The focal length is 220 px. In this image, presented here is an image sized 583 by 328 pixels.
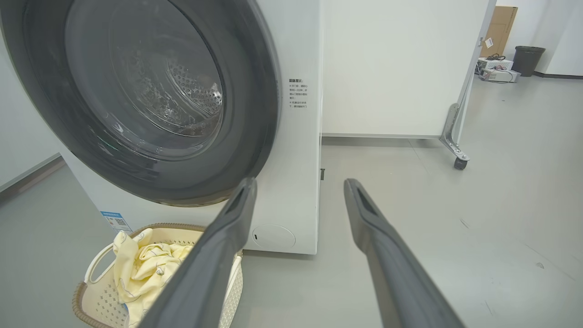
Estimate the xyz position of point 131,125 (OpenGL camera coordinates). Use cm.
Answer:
(-30.3, 6.9, -42.2)

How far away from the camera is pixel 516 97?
1567 mm

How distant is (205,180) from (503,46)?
10.355 ft

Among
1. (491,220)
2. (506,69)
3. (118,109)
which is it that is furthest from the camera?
(506,69)

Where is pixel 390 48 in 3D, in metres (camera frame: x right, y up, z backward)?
(0.351, 0.399, -0.782)

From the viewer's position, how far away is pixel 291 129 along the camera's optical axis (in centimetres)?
35.3

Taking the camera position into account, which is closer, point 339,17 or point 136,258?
point 136,258

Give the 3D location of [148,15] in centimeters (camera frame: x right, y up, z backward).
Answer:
(-20.0, 20.7, -30.9)

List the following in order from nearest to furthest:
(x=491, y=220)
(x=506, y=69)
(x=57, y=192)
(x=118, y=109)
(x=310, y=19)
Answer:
1. (x=310, y=19)
2. (x=118, y=109)
3. (x=491, y=220)
4. (x=57, y=192)
5. (x=506, y=69)

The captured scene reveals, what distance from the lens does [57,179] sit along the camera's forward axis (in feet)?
2.979

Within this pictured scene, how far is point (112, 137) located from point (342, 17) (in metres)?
0.748

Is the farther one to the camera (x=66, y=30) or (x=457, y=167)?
(x=457, y=167)

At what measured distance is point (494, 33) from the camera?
2108 mm

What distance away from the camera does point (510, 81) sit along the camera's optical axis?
1.946 metres

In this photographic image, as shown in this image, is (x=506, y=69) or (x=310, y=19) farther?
(x=506, y=69)

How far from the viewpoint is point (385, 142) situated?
1.040 m

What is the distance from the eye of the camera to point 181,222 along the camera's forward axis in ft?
1.675

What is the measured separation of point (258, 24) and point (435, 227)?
661mm

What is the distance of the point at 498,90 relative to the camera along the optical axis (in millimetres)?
1725

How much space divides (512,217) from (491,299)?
0.316 m

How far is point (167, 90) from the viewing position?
1.275 feet

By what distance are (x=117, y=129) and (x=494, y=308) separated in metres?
0.814

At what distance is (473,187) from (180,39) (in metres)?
0.931
